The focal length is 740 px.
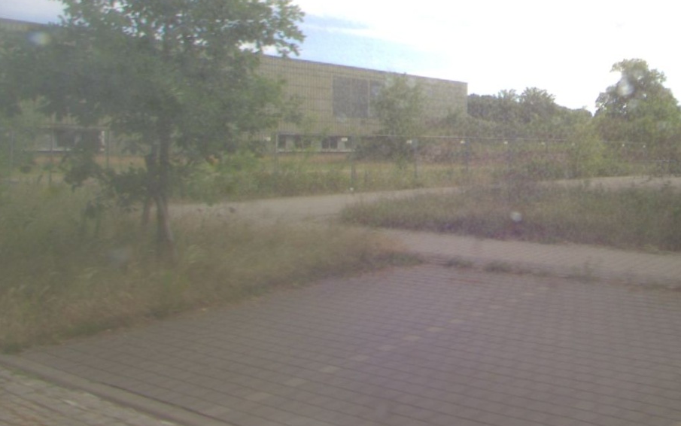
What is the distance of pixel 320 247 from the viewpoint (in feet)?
33.0

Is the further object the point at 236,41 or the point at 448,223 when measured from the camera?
the point at 448,223

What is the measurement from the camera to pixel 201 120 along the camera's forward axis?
10.3 meters

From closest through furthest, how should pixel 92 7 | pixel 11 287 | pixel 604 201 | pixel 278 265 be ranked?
pixel 11 287 → pixel 92 7 → pixel 278 265 → pixel 604 201

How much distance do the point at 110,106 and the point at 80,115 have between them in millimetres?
1839

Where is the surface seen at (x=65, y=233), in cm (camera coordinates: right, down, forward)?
(-375, 24, 1141)

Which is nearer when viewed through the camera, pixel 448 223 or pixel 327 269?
pixel 327 269

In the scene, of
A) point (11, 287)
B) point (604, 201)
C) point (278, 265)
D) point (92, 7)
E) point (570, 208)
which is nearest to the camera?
point (11, 287)

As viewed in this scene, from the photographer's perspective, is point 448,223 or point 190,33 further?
point 448,223

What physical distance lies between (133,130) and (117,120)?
0.21 m

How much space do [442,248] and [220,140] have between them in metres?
3.50

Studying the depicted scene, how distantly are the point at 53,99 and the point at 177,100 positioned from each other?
1392mm

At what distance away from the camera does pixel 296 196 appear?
77.5ft

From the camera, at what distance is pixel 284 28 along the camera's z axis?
920cm

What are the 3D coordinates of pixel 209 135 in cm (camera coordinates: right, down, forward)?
(-149, -90, 910)

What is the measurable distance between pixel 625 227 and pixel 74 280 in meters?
7.13

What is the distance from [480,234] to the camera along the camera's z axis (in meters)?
12.0

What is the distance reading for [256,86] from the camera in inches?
389

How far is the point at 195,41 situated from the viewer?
9957mm

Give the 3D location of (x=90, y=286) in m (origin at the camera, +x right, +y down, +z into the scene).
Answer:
(-2.25, 0.63, 7.57)

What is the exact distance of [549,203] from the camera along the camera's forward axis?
43.7 feet

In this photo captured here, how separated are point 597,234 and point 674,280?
276 centimetres

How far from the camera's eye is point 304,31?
31.8 ft
